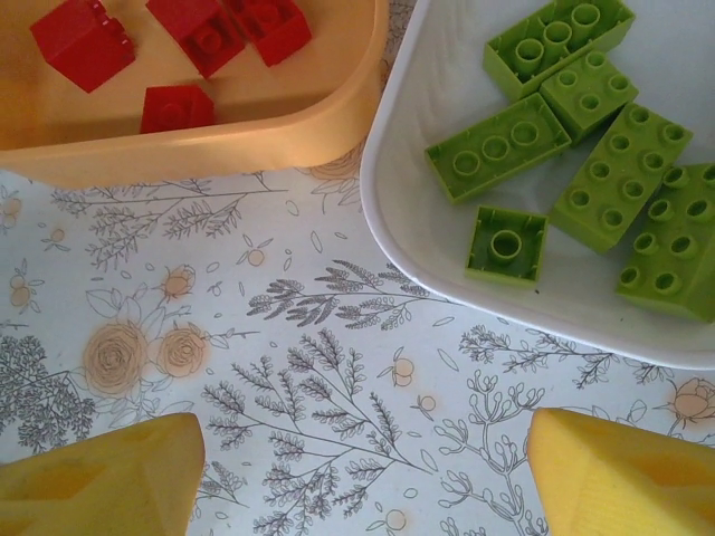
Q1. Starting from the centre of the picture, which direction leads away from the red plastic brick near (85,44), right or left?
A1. Right.

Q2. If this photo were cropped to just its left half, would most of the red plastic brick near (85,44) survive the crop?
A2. Yes.

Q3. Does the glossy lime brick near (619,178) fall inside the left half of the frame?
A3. No.

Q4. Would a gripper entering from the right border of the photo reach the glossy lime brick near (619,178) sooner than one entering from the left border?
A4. Yes.

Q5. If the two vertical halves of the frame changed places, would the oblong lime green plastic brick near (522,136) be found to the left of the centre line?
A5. Yes.

